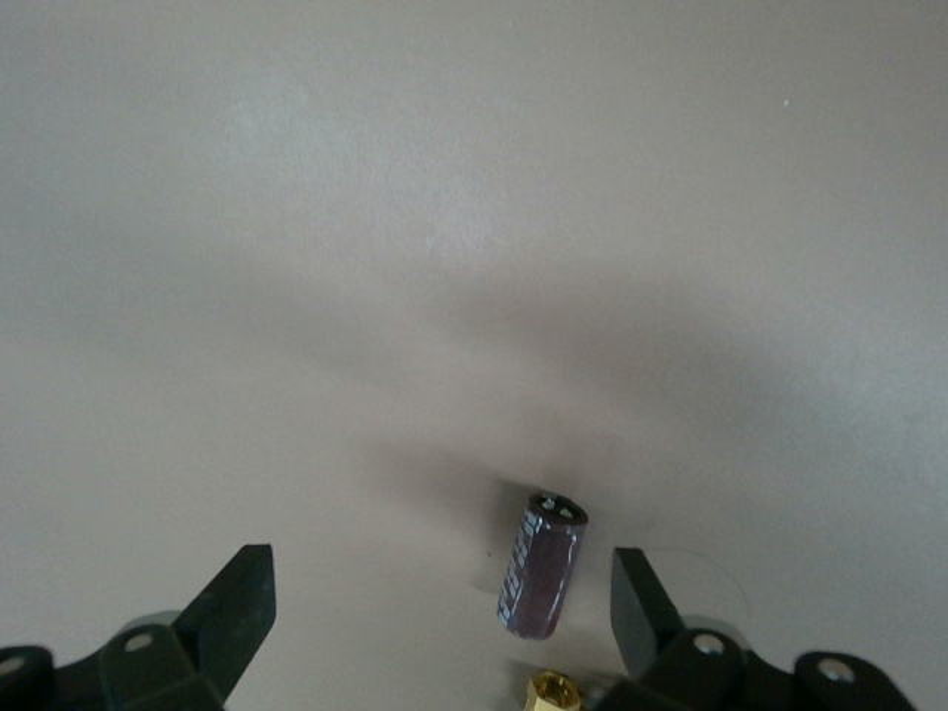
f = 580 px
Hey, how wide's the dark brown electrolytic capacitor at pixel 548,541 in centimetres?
2.8 cm
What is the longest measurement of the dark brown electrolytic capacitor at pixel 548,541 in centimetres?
6.7 cm
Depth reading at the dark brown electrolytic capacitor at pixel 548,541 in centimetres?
26.0 cm
